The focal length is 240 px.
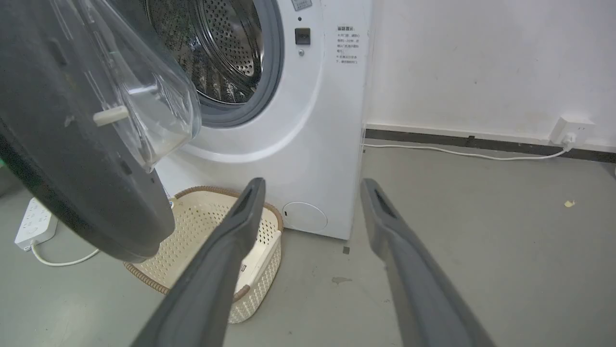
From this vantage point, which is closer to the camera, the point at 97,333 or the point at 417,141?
the point at 97,333

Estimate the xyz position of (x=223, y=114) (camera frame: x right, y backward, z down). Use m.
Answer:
(-0.168, -0.476, -0.114)

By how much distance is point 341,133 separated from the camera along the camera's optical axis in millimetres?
404

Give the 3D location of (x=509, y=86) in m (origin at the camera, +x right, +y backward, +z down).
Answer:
(0.666, -0.746, -0.277)

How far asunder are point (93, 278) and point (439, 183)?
103.4 centimetres

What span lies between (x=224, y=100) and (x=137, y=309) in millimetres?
508

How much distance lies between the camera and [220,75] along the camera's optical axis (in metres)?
0.444

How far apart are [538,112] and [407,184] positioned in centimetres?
52.2

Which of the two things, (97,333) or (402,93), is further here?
(402,93)

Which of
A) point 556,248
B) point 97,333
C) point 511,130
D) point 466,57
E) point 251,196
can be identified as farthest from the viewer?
point 511,130

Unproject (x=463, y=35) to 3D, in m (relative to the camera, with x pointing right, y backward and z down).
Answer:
(0.476, -0.695, -0.413)

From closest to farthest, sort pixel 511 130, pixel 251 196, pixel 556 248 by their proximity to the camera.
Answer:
pixel 251 196 → pixel 556 248 → pixel 511 130

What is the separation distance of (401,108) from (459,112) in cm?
20.3

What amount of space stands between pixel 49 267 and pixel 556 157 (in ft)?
5.501

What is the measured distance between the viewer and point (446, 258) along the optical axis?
1.876 ft

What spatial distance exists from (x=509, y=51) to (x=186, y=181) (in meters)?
1.021

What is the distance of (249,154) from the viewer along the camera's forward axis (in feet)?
1.680

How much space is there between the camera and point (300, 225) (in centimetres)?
60.5

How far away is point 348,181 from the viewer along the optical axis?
0.466 meters

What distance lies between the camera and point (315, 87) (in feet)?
1.240

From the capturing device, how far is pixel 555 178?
75.0cm

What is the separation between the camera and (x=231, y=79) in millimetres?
441

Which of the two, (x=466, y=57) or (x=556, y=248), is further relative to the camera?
(x=466, y=57)
